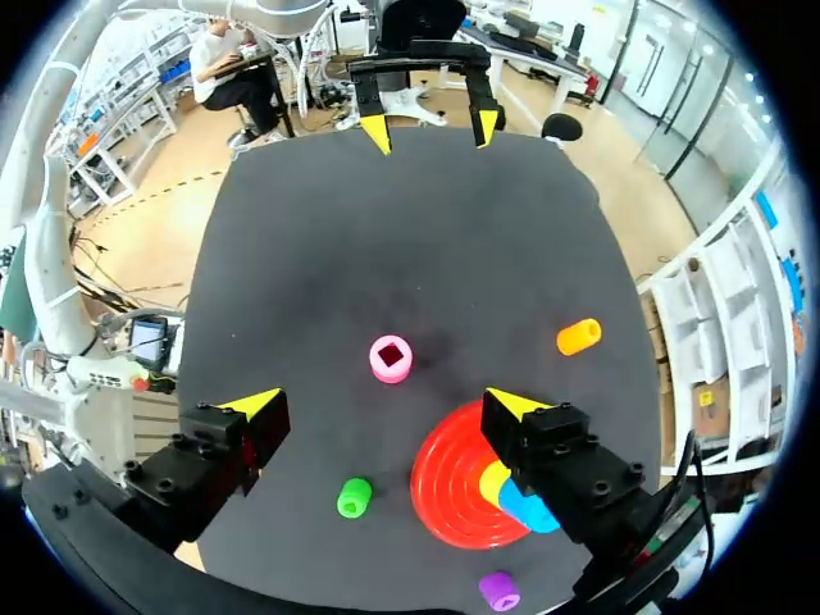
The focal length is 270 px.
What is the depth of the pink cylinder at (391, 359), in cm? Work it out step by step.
Real span: about 3.6 cm
Edge pixels: (369, 359), (413, 359)
Span in pixels = 413 - 369 = 44 px
Distance = focal length * real span / span in pixels = 270 * 3.6 / 44 = 22.1 cm
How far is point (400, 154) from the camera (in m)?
0.396
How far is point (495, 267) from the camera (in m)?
0.315
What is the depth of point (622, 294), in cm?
29.8
